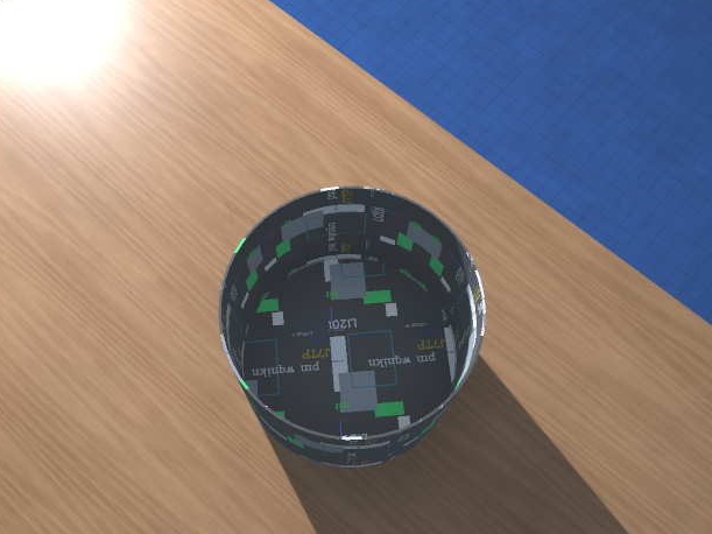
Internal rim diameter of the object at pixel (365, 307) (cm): 12.6
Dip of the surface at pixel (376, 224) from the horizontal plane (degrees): 90
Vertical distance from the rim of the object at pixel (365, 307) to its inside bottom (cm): 9.4
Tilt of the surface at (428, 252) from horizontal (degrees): 90
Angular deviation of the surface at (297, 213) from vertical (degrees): 0
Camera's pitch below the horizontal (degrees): 68
